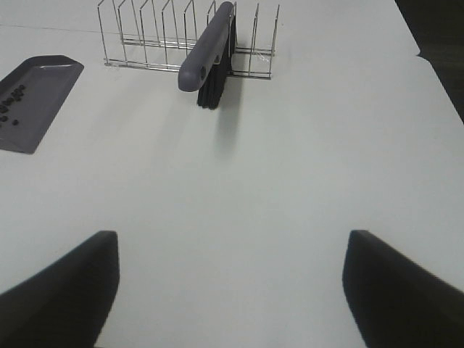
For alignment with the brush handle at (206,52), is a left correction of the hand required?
yes
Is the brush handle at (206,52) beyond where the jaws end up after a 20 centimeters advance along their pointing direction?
yes
